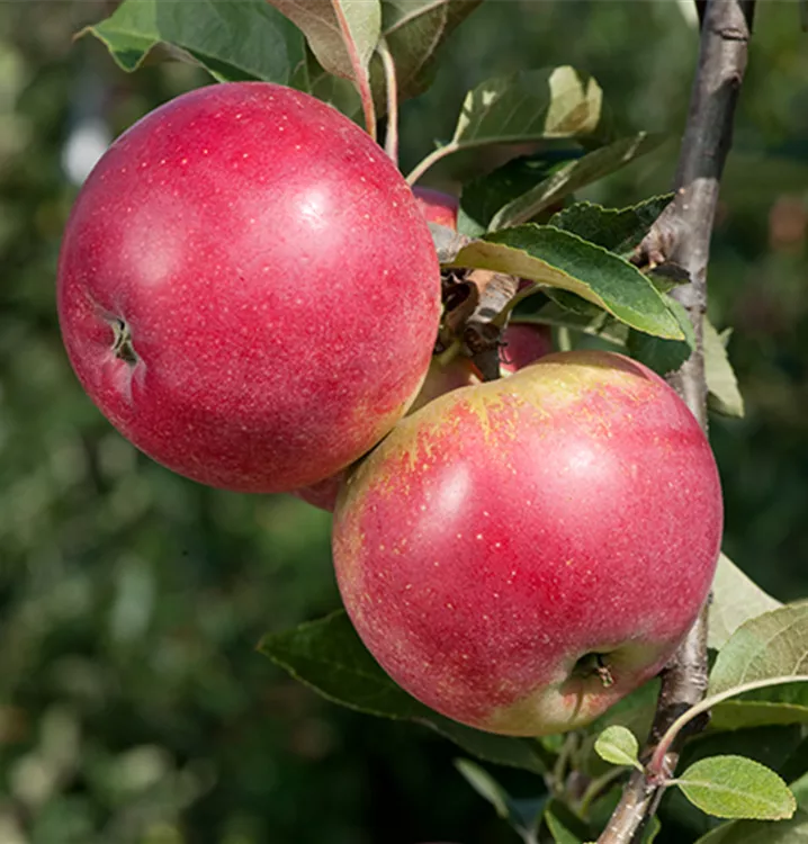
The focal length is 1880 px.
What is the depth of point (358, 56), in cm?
38.1
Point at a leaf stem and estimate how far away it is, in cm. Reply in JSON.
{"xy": [391, 100], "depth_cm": 39.5}
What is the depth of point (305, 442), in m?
0.350
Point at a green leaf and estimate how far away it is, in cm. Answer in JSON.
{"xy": [376, 691], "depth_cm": 44.2}
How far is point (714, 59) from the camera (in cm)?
43.1
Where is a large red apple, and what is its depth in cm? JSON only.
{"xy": [248, 288], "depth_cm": 33.5}
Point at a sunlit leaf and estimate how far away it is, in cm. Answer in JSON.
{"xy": [574, 274], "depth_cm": 35.0}
